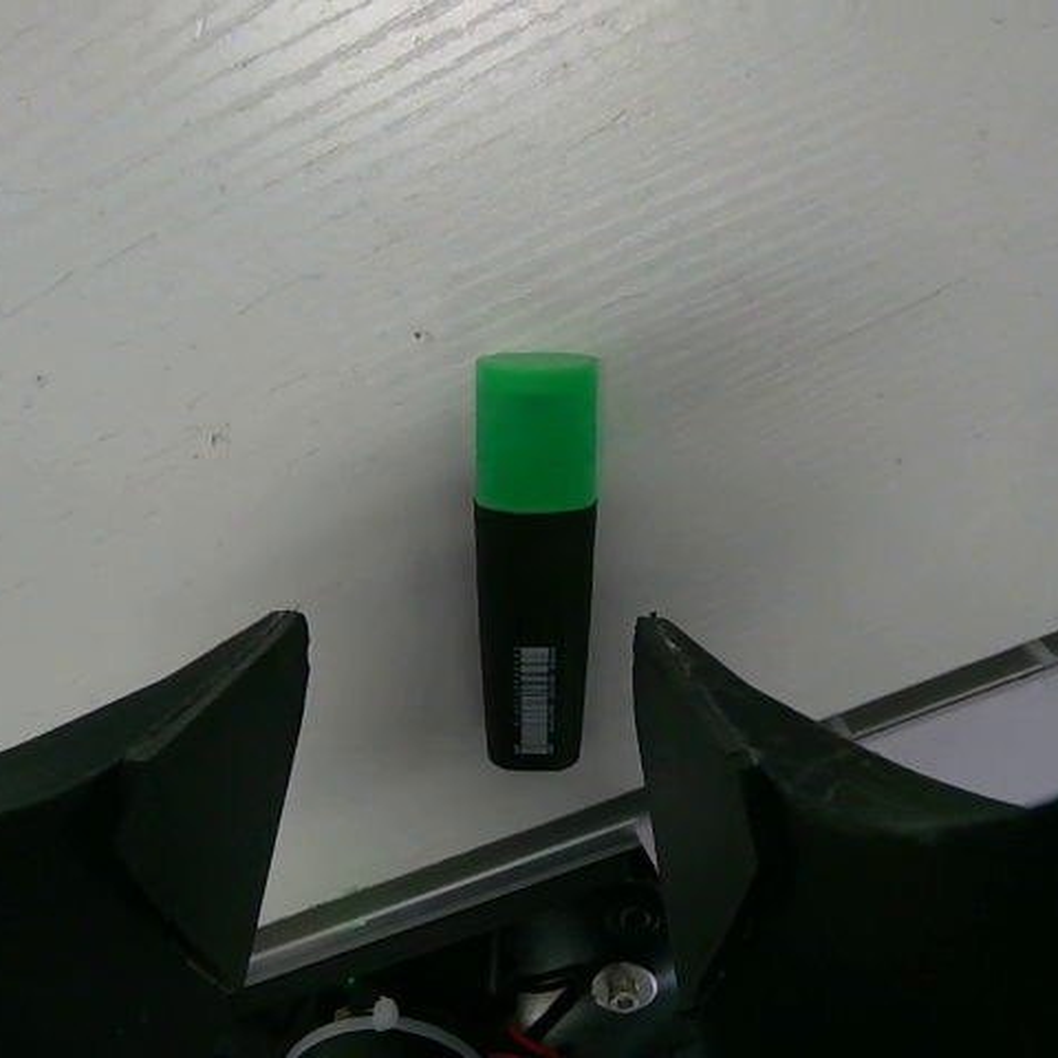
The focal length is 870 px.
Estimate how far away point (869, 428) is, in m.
0.196
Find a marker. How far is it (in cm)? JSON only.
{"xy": [536, 397], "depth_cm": 18.0}
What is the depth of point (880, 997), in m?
0.056
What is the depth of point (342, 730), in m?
0.231
